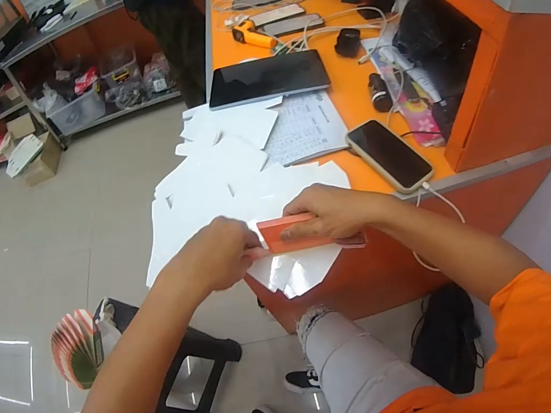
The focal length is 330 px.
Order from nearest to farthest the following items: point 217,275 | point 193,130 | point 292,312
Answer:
point 217,275, point 193,130, point 292,312

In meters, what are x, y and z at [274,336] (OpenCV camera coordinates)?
(-0.007, 0.502, 1.186)

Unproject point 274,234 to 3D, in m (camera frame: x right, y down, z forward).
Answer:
(-0.001, 0.038, 0.445)

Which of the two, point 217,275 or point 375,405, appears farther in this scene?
point 375,405

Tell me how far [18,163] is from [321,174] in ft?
6.839

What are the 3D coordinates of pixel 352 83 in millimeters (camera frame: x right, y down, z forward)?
(159, -252, 626)

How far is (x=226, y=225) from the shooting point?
0.373 meters

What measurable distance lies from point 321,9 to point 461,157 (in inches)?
25.37

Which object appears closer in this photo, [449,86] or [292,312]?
[449,86]

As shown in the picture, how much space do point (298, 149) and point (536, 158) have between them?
0.485 metres

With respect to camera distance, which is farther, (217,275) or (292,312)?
(292,312)

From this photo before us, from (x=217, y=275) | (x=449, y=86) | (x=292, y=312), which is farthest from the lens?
(x=292, y=312)

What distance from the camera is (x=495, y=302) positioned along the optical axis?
0.319 meters

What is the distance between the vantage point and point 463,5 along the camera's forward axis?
0.312m

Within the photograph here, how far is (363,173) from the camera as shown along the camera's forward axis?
50.6cm

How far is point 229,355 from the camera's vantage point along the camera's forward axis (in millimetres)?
1103

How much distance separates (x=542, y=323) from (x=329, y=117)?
19.07 inches

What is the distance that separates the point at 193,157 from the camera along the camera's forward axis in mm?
571

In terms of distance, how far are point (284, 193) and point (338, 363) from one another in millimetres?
383

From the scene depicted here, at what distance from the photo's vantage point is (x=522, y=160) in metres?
0.487

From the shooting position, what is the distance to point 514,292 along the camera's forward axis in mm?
289

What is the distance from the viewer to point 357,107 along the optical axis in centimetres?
58.5

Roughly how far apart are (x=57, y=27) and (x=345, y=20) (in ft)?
6.089
